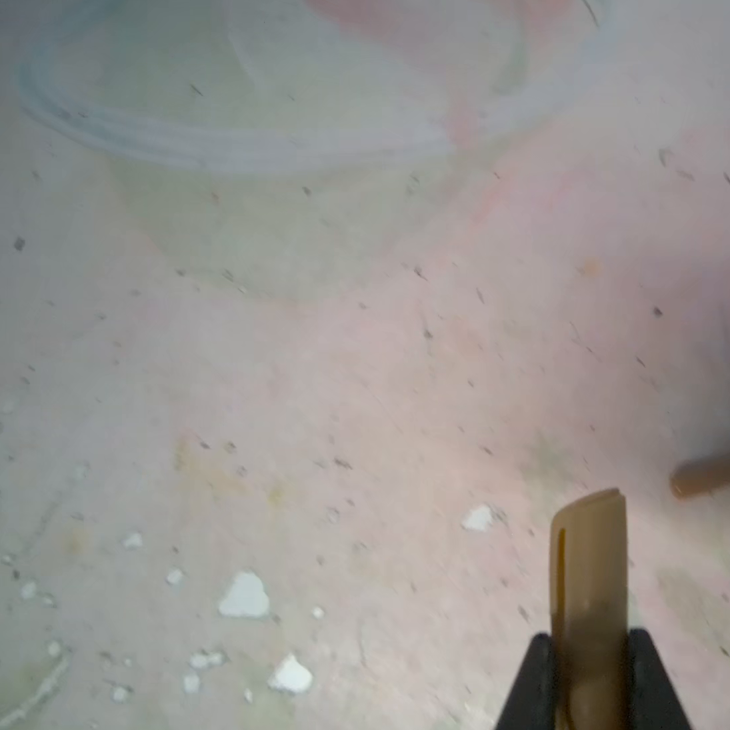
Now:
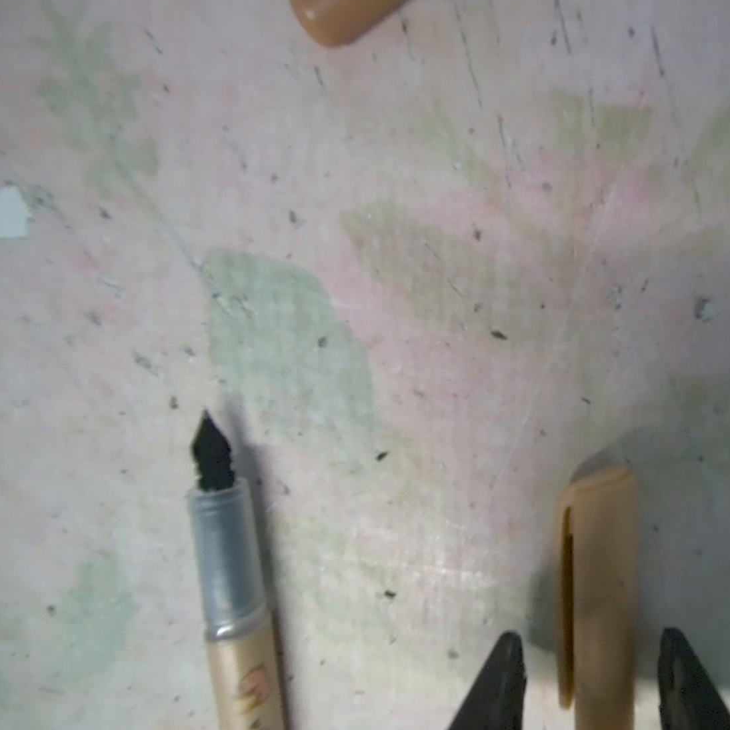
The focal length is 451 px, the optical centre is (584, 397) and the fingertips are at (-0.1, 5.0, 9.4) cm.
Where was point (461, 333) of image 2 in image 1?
[705, 646]
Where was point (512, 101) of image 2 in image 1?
out of view
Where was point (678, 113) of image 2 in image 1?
out of view
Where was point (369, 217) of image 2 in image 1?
[670, 574]
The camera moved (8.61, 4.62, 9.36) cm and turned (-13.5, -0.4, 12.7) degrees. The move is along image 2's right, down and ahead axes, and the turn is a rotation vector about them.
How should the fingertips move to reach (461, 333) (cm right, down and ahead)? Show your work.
Same point in image 1: (705, 646)
Lens distortion: small
Without the rotation = (705, 646) rotated by (13.5, 0.4, -12.7) degrees = (734, 493)
Disparity in x = 734 − 461 = 273 px
Pixels from centre = 734 − 584 = 150 px
Depth = (focal length × move right − pixels from centre × move ahead) ÷ disparity = (451 × 8.61 − 150 × 9.36) ÷ 273 = (3883.11 − 1404) ÷ 273 = 2479.11 ÷ 273 = 9.1 cm
Right of the camera = (x − centre x) × depth ÷ focal length = (461 − 584) × 9.1 ÷ 451 = -2.5 cm
Down from the camera = (y − centre y) × depth ÷ focal length = (333 − 397) × 9.1 ÷ 451 = -1.3 cm
Offset = (right, down, depth) − fingertips = (-2.5, -1.3, 9.1) − (-0.1, 5.0, 9.4) = (-2.4, -6.3, -0.3) cm
Would closing now pinch that exact spot? no
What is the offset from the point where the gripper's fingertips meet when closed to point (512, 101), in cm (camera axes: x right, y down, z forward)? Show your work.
Same point in image 1: out of view, so can't triangulate
Depth ≈ 8.5 cm
Right of the camera ≈ -1.4 cm
Down from the camera ≈ -5.2 cm
Offset = (right, down, depth) − fingertips = (-1.4, -5.2, 8.5) − (-0.1, 5.0, 9.4) = (-1.3, -10.2, -0.9) cm
Would closing now pinch that exact spot? no
